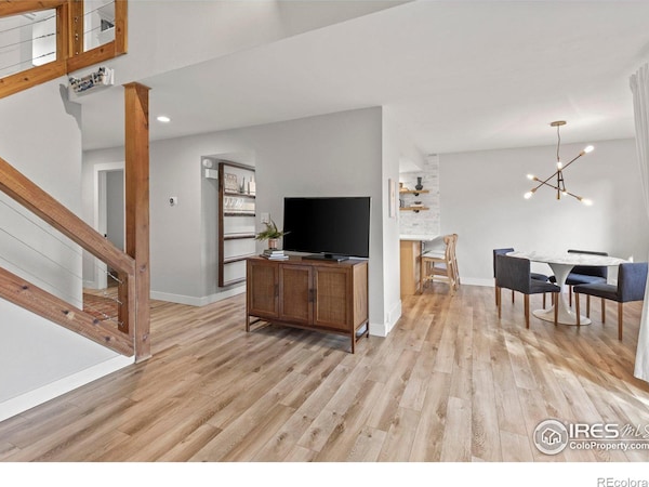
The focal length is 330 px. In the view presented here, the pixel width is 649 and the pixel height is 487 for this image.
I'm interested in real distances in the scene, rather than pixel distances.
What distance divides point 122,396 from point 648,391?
3809 millimetres

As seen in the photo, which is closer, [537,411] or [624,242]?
[537,411]

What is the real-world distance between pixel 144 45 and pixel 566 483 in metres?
4.09

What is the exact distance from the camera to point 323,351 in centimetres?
322

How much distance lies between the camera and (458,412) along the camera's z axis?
2.17 metres

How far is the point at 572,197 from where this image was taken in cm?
563

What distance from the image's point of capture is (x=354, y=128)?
11.9 ft

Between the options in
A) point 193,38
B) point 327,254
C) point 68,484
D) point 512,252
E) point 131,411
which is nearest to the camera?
point 68,484

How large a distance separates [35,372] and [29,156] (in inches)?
67.9

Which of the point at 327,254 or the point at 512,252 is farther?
the point at 512,252

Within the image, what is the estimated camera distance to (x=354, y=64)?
259 centimetres

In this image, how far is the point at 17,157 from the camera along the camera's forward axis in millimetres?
2623

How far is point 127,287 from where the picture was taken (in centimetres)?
282

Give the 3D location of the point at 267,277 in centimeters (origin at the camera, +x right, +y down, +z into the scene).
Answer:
(-62, 37, 358)

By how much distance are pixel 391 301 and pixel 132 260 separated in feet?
8.89

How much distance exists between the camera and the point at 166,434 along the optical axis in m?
1.94

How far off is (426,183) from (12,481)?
21.7 ft

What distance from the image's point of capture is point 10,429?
200 cm

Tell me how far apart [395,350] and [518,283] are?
5.88 ft

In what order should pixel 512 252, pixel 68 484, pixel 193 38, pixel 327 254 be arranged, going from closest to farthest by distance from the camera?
pixel 68 484
pixel 193 38
pixel 327 254
pixel 512 252

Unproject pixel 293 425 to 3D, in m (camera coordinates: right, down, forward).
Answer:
(-0.19, 1.12, 2.03)

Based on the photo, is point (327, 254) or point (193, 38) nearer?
point (193, 38)

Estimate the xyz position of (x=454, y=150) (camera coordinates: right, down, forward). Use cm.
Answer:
(242, -172, 617)
